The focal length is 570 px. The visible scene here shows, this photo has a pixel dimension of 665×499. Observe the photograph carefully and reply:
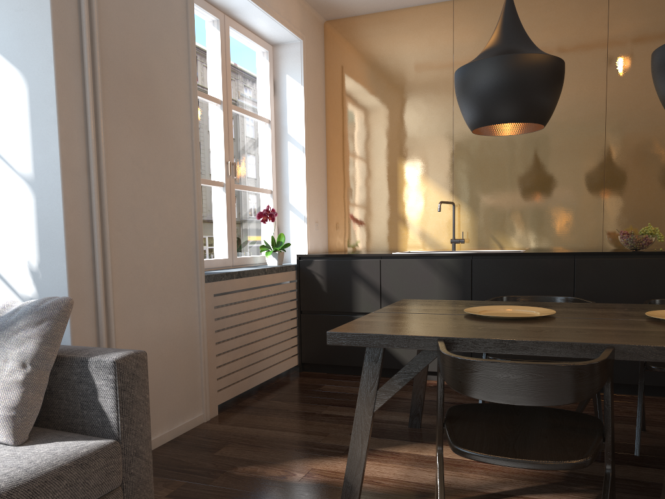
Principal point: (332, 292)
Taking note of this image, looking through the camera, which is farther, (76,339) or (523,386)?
(76,339)

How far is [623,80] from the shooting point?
13.2ft

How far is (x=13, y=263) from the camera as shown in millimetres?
2374

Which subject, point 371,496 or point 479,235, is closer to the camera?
point 371,496

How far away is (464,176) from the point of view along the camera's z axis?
175 inches

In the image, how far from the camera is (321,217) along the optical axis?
4.77m

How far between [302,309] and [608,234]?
2.28 m

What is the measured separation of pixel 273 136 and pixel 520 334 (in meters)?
3.08

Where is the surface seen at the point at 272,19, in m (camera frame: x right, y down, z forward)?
(-0.41, -1.85, 3.89)

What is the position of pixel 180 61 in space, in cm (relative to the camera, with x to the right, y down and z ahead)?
(-78, -118, 294)

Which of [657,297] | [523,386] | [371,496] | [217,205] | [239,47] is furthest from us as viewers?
[217,205]

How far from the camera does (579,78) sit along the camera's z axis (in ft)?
13.5

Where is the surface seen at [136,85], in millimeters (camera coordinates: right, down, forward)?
(-898, -950, 2634)

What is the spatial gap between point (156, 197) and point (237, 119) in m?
50.8

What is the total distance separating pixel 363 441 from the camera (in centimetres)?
201

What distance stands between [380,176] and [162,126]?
88.6 inches

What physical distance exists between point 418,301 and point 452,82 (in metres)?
2.31

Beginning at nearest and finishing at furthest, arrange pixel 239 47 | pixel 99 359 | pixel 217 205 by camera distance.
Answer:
pixel 99 359 → pixel 239 47 → pixel 217 205

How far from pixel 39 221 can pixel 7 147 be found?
33 cm

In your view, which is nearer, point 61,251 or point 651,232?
point 61,251

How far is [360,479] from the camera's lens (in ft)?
6.58

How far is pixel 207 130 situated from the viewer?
48.7 m

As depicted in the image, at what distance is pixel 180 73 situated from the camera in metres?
2.94
